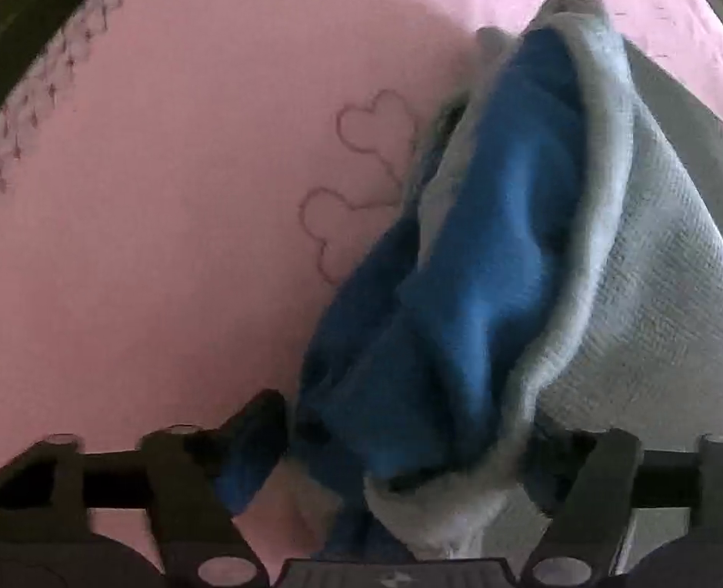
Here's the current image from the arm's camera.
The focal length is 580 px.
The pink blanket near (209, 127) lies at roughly seventeen centimetres from the camera.
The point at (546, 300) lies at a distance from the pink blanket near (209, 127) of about eleven centimetres.
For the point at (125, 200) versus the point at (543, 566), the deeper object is the point at (125, 200).
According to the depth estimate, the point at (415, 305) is thirteen centimetres from the camera.
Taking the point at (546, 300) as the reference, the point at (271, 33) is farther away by five centimetres.
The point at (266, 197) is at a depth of eighteen centimetres.
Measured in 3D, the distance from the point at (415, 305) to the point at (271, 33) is eleven centimetres.
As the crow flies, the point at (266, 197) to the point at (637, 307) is twelve centimetres.
